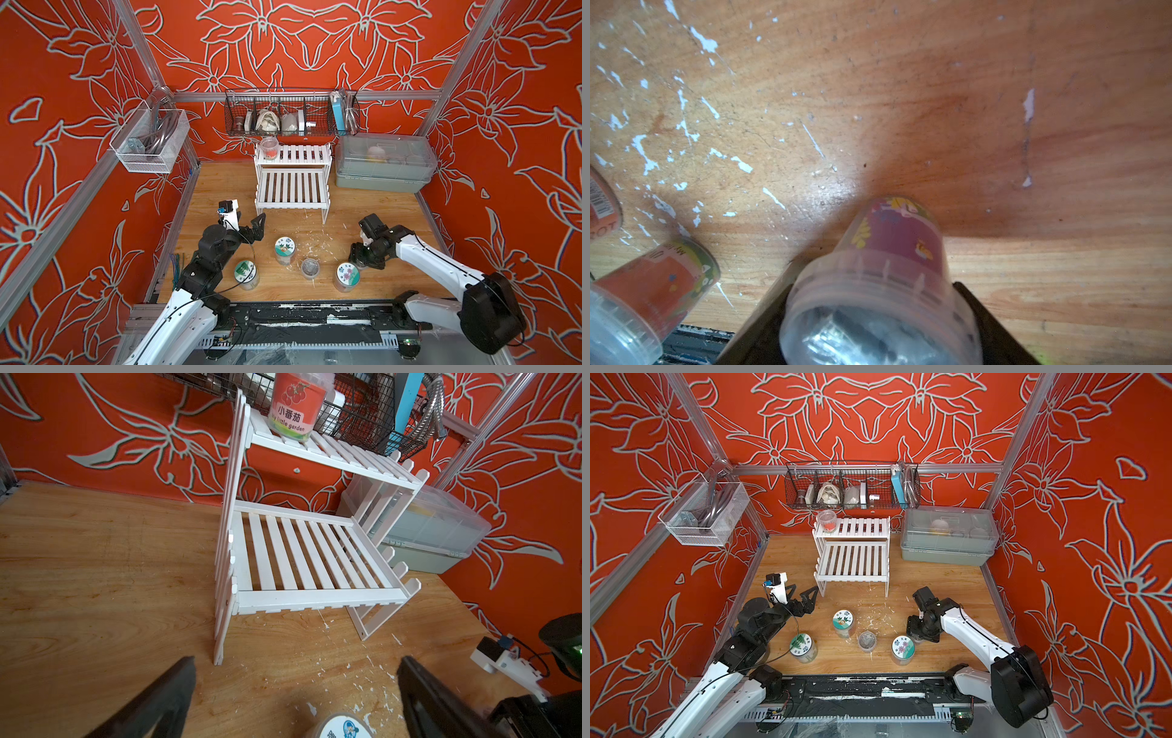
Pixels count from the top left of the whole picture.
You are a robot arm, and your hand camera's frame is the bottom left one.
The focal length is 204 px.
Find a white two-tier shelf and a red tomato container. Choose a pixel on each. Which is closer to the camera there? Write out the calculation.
White two-tier shelf: at (314, 597), depth: about 26.5 cm
Red tomato container: at (296, 405), depth: about 21.8 cm
Depths: 21.8 < 26.5
Answer: red tomato container
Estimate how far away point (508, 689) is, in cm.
45.7
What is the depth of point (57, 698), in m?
0.23
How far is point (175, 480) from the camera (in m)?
0.53
